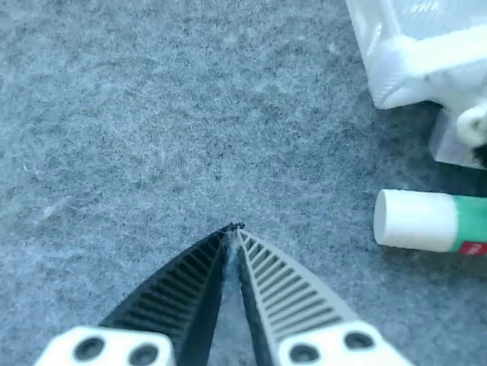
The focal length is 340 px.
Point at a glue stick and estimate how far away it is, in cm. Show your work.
Pixel: (430, 221)
Edge pixels: (428, 250), (433, 193)
Size in pixels = sqrt((433 - 428)^2 + (250 - 193)^2) = 57 px
True size ≈ 1.9 cm
Distance = focal length * true size / size in pixels = 340 * 1.9 / 57 = 11.3 cm
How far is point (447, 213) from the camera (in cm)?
11.0
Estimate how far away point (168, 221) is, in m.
0.141
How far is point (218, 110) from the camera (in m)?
0.143
